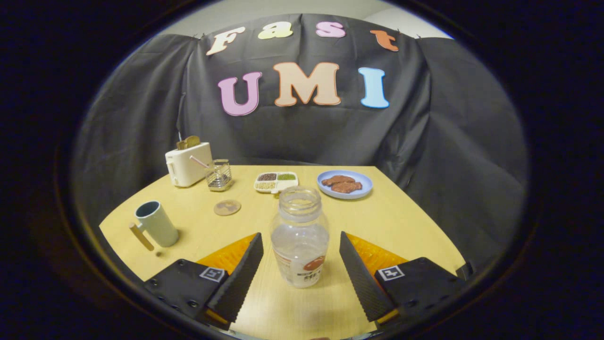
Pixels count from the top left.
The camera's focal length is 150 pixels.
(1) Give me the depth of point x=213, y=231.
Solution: 11.9 inches
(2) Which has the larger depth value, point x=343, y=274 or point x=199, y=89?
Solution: Point x=199, y=89
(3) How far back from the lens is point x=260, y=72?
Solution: 26.4 inches
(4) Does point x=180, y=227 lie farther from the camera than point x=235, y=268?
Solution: Yes
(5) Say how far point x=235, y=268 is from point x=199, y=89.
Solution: 48.4 inches
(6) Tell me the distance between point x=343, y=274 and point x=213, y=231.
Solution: 11.9 inches
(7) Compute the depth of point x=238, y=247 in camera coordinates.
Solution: 4.1 inches
